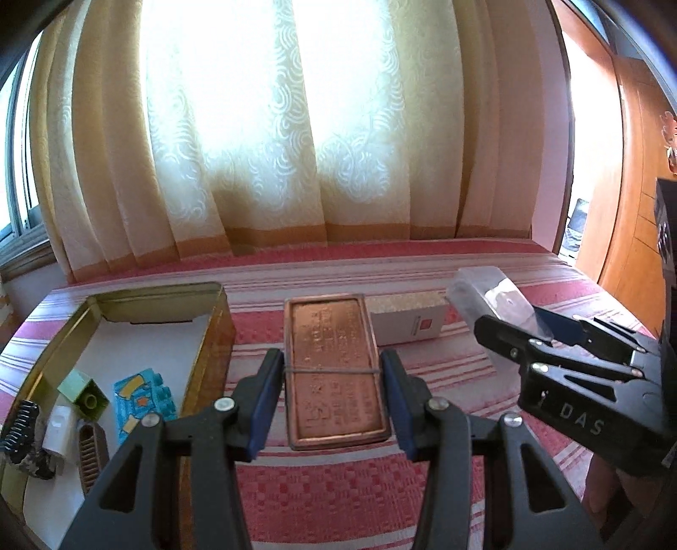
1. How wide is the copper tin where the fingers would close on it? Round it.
4 cm
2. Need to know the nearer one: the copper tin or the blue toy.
the copper tin
